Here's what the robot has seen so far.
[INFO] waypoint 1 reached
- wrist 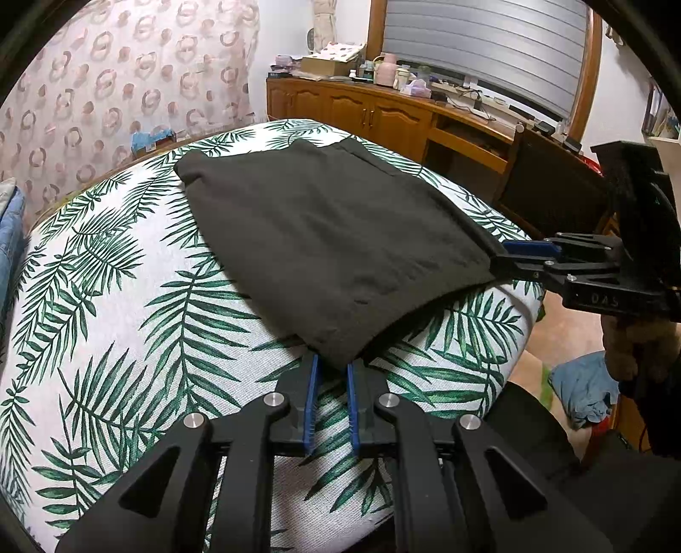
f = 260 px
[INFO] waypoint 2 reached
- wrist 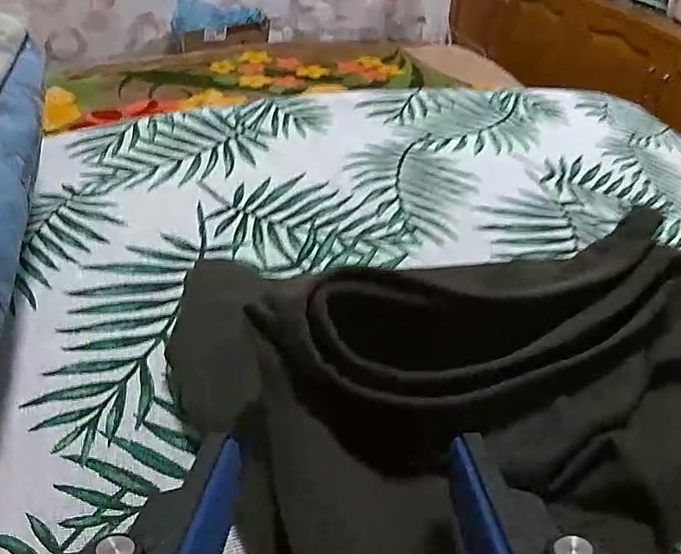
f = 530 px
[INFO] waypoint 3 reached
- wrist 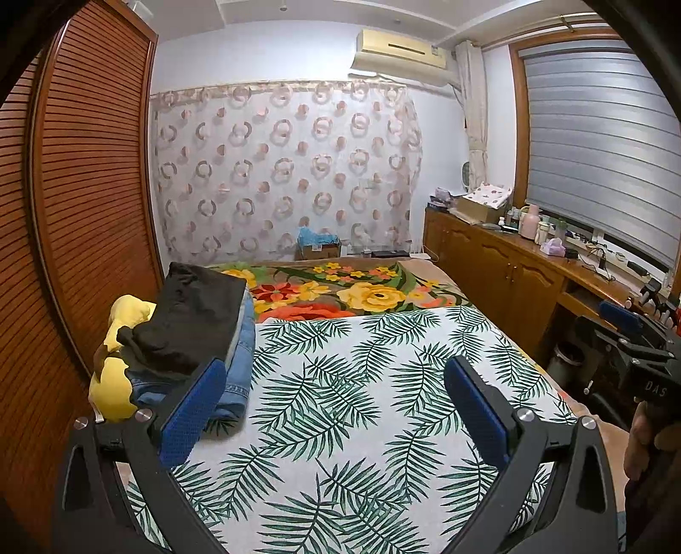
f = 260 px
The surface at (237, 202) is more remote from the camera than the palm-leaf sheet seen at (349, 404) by one hundred fifty-five centimetres.
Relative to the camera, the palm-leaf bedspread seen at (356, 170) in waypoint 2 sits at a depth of thirty-one centimetres.
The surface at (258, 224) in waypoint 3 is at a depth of two hundred two centimetres.
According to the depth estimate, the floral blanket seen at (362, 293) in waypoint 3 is one hundred twenty-four centimetres from the camera.
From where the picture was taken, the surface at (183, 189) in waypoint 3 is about one hundred seventy-seven centimetres away.
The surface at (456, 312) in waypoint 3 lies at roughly fifty-eight centimetres from the camera.
